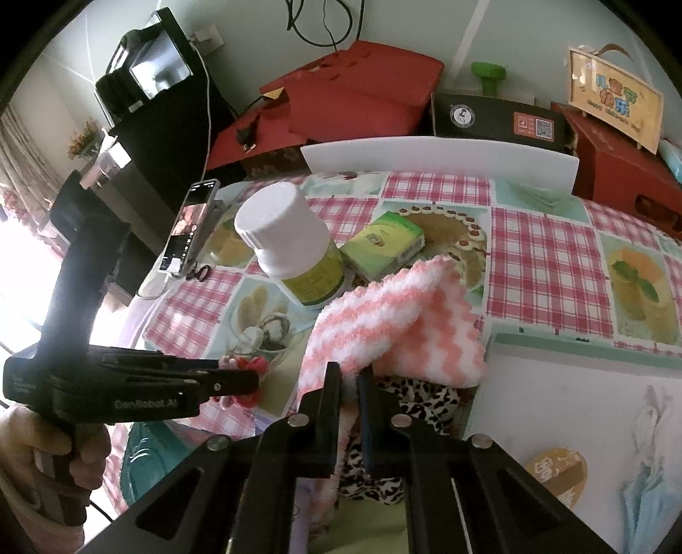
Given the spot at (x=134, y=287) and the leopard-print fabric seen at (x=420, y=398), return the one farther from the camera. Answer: spot at (x=134, y=287)
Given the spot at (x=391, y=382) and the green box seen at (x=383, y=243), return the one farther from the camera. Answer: green box seen at (x=383, y=243)
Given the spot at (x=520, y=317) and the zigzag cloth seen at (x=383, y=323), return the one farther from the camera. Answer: spot at (x=520, y=317)
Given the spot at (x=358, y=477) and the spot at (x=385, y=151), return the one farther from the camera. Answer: spot at (x=385, y=151)
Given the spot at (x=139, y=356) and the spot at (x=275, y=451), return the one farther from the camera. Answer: spot at (x=139, y=356)
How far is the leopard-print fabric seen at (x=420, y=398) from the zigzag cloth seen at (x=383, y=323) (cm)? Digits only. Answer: 4.2
